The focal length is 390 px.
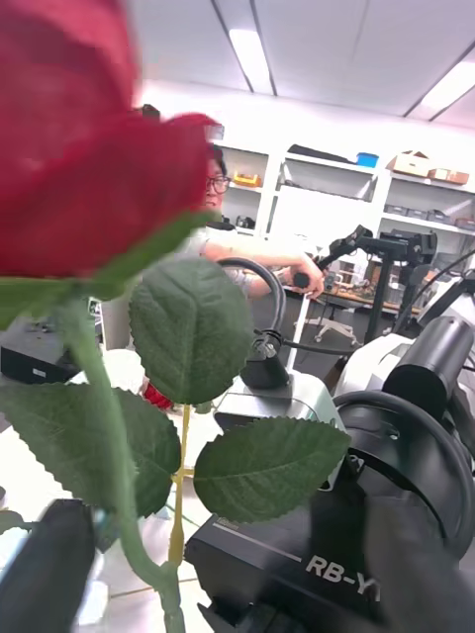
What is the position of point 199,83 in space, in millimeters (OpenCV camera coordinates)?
(-512, -3343, 5505)

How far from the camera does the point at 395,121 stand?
515.2cm

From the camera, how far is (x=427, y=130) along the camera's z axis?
5.10 metres

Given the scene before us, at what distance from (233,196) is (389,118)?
2.34 m

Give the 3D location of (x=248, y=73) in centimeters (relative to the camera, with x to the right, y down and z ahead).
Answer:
(17.4, -312.1, 492.7)

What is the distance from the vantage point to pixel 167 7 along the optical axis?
3.81m

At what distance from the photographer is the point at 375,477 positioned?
0.18 m

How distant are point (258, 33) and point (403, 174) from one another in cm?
247.0

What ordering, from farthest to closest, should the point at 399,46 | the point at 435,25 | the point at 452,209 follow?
the point at 452,209 > the point at 399,46 > the point at 435,25

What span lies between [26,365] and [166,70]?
4.79 meters

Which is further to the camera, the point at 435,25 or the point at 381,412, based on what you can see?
the point at 435,25

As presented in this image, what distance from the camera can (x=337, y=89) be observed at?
491.9 centimetres

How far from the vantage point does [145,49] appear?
4748 mm

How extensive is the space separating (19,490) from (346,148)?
570.6cm

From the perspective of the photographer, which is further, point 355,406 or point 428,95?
point 428,95

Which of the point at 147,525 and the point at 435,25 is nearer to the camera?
the point at 147,525

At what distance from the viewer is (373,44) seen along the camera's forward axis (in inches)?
150.69

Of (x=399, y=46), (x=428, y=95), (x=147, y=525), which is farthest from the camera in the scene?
(x=428, y=95)

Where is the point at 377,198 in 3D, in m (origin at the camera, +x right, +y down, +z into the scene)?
(1.905, -1.591, 5.177)

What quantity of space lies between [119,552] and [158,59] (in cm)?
581.6

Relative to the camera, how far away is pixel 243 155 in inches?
213.04

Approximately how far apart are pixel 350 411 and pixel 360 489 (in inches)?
1.96

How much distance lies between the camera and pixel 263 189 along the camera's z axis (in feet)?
17.00
